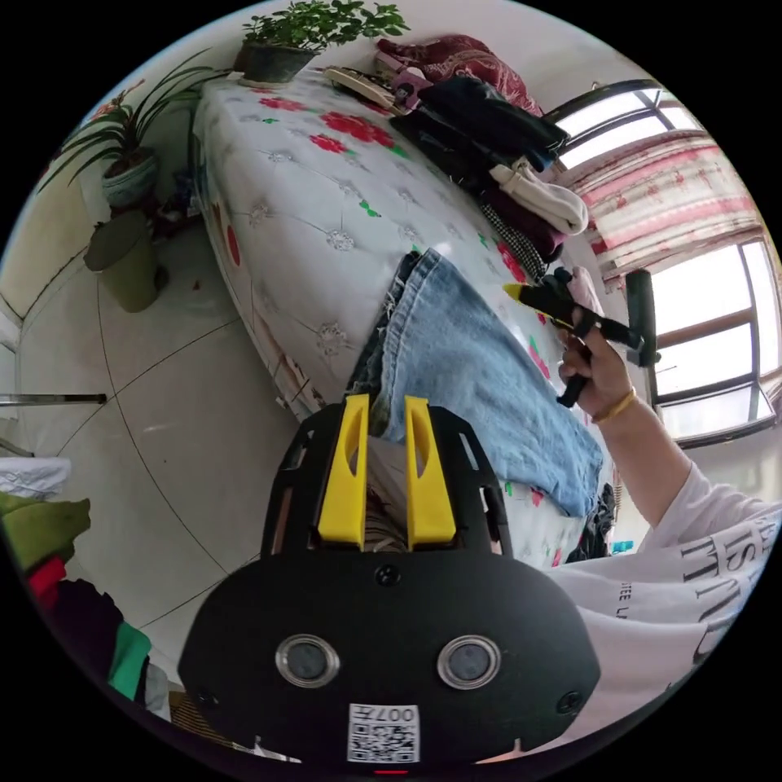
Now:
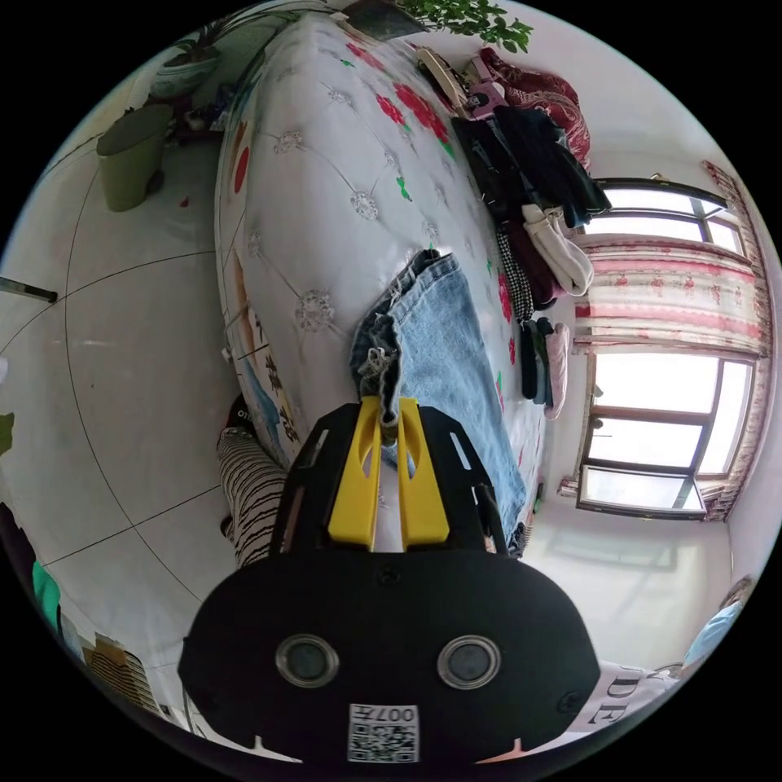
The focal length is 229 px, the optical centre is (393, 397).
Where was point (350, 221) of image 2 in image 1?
[333, 258]
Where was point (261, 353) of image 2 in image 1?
[306, 388]
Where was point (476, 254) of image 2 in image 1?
[465, 235]
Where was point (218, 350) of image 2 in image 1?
[273, 400]
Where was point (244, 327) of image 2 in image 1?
[287, 372]
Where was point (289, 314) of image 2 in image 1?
[314, 348]
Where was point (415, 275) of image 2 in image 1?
[404, 281]
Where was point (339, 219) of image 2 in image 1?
[324, 260]
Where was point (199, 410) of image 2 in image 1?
[270, 456]
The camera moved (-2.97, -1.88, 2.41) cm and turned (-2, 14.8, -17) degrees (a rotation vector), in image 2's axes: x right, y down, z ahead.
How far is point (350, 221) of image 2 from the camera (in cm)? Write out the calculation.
Match in image 1: (333, 258)
Lens distortion: too large to triangulate
Estimated depth ≈ 16.4 cm
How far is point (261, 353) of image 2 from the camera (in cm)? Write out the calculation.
Match in image 1: (306, 388)
Lens distortion: too large to triangulate
Estimated depth ≈ 29.3 cm
